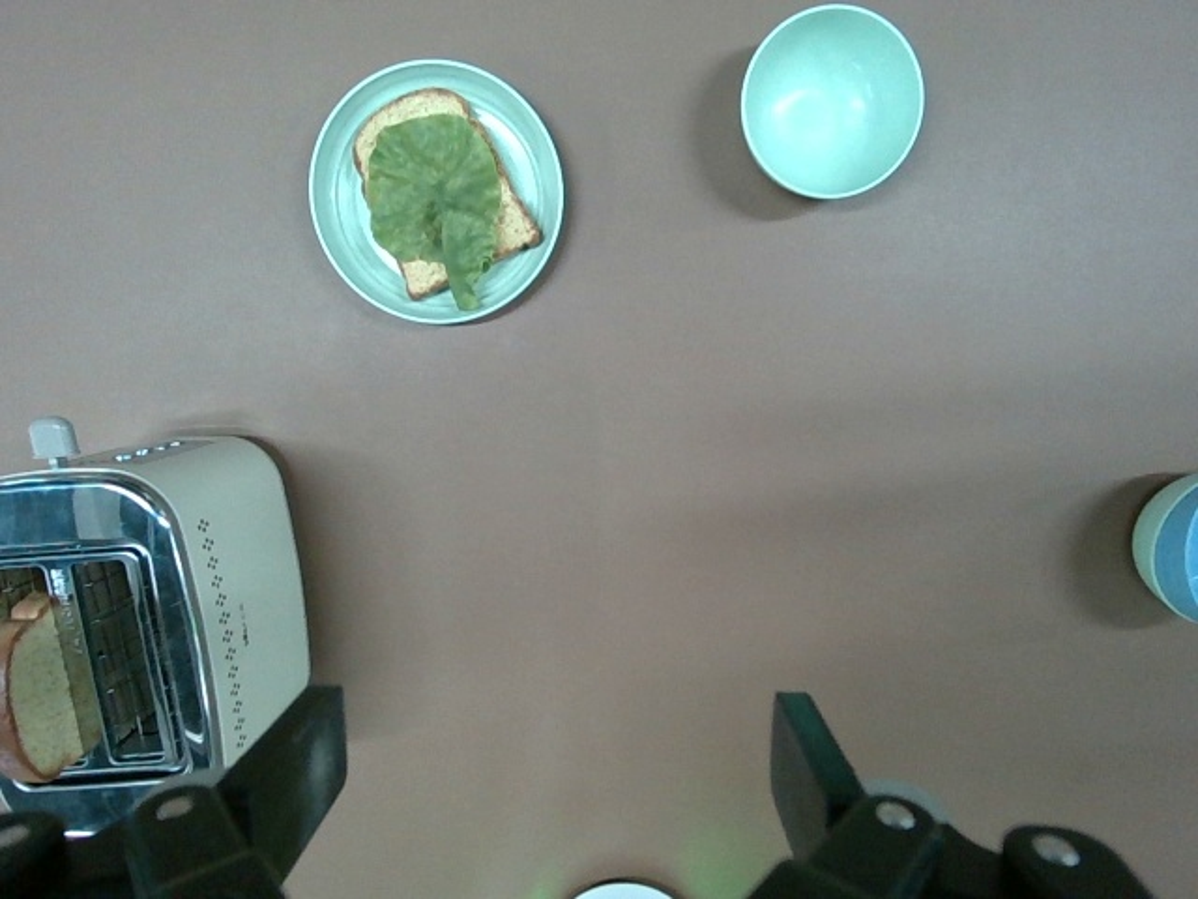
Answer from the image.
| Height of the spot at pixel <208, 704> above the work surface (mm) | 174 |
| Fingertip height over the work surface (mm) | 467 |
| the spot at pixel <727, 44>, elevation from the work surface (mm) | 0 |
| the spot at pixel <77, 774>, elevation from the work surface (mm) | 176 |
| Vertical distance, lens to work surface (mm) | 619 |
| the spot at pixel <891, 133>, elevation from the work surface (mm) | 35 |
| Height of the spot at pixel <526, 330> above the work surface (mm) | 0 |
